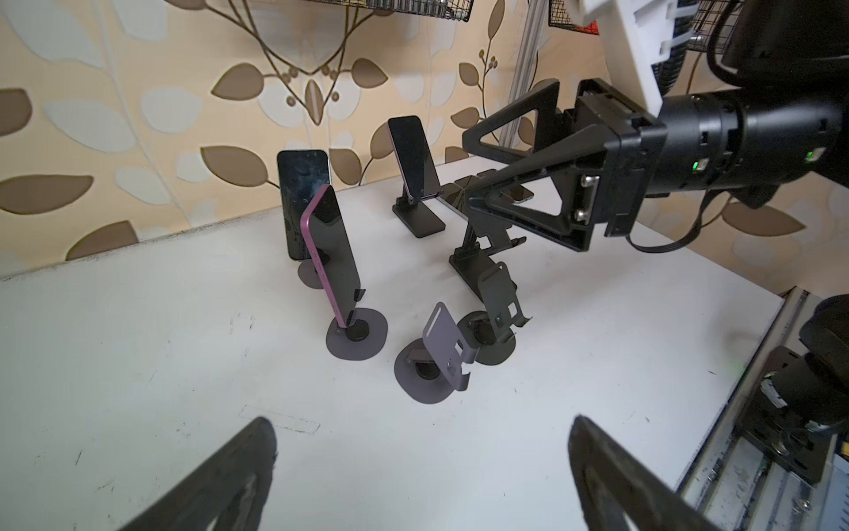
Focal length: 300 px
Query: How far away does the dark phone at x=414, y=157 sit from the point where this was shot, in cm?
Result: 55.7 cm
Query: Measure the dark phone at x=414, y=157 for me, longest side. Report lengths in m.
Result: 0.149 m
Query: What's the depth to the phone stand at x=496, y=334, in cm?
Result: 36.2 cm
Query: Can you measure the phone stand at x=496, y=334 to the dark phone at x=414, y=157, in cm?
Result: 34.9 cm
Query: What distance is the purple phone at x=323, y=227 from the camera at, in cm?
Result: 28.9 cm
